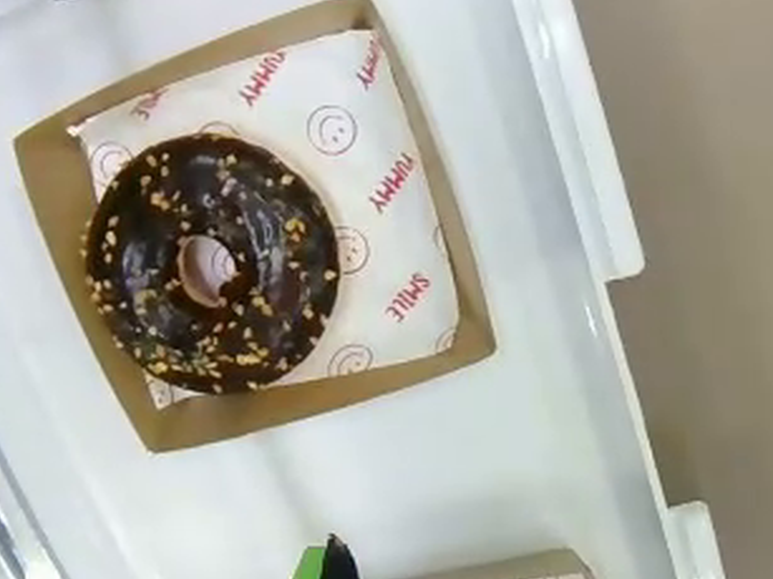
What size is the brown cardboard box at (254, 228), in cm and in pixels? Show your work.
Real span ≈ 13.6 cm
Edges: (186, 53), (325, 412)
Span in the image = √((325 − 186)² + (412 − 53)²) = 385 px
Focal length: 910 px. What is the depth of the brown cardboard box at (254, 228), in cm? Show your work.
Depth = focal length × real span ÷ span in the image = 910 × 13.6 ÷ 385 = 32.1 cm
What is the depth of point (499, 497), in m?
0.360
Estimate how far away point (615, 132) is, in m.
0.324
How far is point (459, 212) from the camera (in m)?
0.319
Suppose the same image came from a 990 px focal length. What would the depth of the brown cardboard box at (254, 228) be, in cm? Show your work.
Depth = focal length × real span ÷ span in the image = 990 × 13.6 ÷ 385 = 35.0 cm
